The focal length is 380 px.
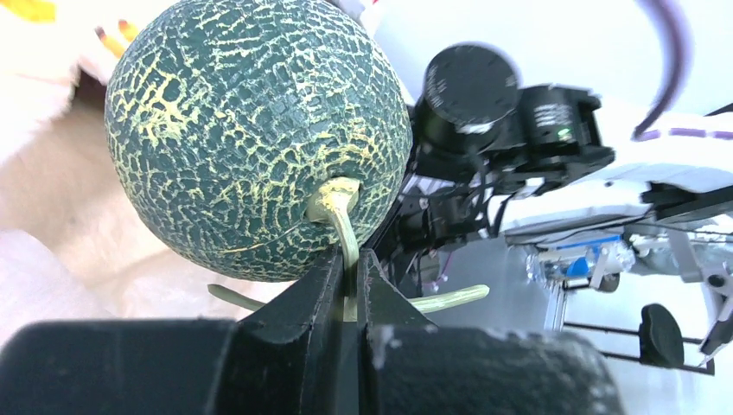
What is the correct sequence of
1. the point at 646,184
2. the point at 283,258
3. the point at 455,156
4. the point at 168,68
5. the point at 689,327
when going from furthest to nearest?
the point at 689,327
the point at 646,184
the point at 455,156
the point at 283,258
the point at 168,68

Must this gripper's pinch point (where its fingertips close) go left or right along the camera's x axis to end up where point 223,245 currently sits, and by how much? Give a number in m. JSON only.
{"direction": "left", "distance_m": 0.044}

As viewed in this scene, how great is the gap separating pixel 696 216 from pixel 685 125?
0.136m

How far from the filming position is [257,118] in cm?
11.0

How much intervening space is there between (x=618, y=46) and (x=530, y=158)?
450mm

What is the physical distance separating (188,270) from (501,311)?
62.5 centimetres

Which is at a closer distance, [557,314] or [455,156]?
[455,156]

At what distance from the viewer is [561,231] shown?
72.4 centimetres

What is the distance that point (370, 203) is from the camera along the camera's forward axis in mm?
143

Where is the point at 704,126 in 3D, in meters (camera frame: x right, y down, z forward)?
(0.300, -0.076, 0.326)

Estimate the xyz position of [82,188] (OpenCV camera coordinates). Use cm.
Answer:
(-25.9, -2.2, 34.0)

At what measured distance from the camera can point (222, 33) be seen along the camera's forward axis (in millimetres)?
109

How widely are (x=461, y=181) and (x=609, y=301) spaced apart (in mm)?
2219

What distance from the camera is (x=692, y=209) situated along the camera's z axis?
382 mm

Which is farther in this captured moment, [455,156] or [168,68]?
[455,156]

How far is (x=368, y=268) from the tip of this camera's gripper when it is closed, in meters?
0.036

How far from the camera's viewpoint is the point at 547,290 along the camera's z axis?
0.933 metres

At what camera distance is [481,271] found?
757mm

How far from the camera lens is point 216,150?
4.40 inches

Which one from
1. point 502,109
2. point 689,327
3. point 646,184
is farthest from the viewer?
point 689,327

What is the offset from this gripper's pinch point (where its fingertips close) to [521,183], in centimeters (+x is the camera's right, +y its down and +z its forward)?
(12.7, -3.9, 13.9)

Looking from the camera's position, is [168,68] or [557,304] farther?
[557,304]

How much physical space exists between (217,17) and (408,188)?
0.555 metres

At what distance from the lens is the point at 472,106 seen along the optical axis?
0.701 feet

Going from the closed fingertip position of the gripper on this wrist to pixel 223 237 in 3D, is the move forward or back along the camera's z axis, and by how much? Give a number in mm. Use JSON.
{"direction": "back", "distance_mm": 22}

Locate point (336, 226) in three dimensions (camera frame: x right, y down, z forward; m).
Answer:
(-0.010, 0.005, 0.129)

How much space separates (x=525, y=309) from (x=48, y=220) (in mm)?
847
